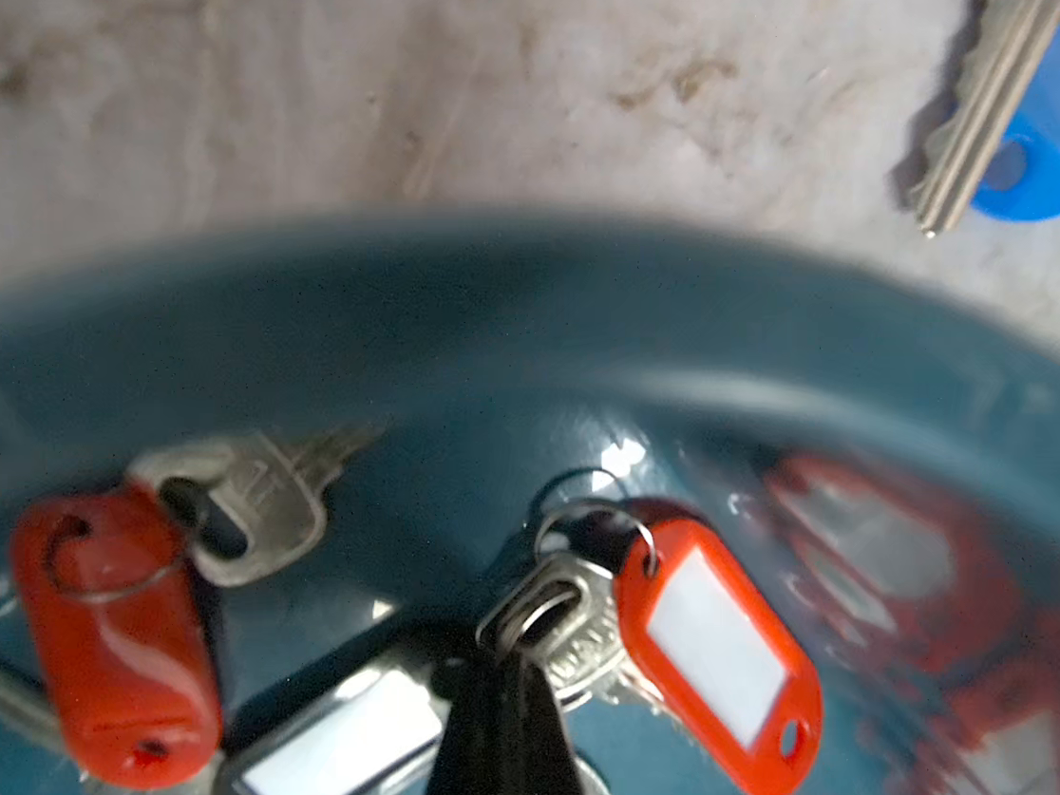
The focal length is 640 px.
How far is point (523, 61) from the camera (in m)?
0.08
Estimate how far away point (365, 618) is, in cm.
9.5
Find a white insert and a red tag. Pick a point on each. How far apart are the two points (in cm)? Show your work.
White insert: pixel (699, 625), depth: about 9.5 cm
Red tag: pixel (97, 549), depth: about 8.4 cm
Difference in the image plane: about 8.4 cm
Depth difference = 9.5 - 8.4 = 1.1 cm
Distance = sqrt(difference in the image plane^2 + depth difference^2) = sqrt(8.4^2 + 1.1^2) = 8.5 cm
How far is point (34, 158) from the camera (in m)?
0.07
